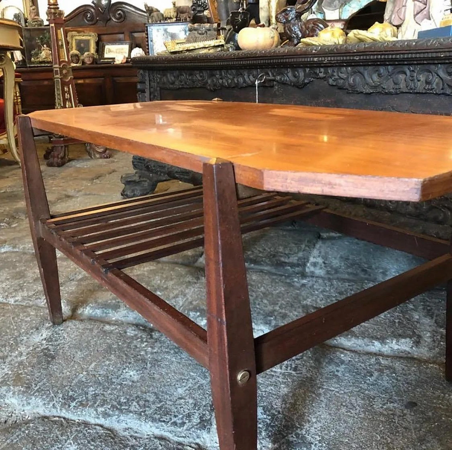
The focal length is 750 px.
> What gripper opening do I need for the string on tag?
The string on tag measures 0.02 m across.
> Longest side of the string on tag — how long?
The longest visible dimension of the string on tag is 0.10 m.
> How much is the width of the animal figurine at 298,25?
The breadth of the animal figurine at 298,25 is about 0.17 m.
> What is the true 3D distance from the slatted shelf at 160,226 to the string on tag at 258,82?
Going straight from the slatted shelf at 160,226 to the string on tag at 258,82 covers 0.87 m.
